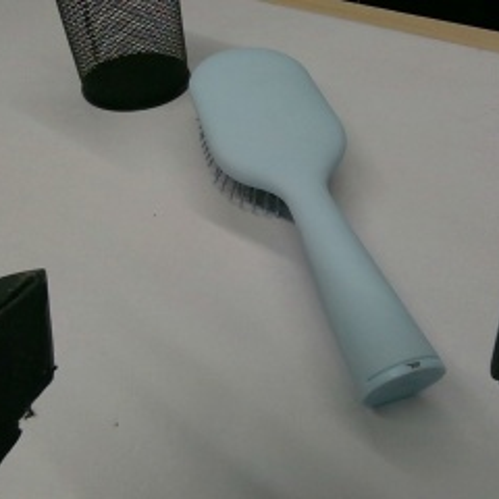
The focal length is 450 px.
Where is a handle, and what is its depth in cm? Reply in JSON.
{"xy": [394, 358], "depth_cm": 15.0}
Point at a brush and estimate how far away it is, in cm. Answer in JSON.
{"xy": [273, 136], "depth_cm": 22.6}
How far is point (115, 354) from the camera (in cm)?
18.8
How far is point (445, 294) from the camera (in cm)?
19.6
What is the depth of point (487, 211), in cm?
23.0
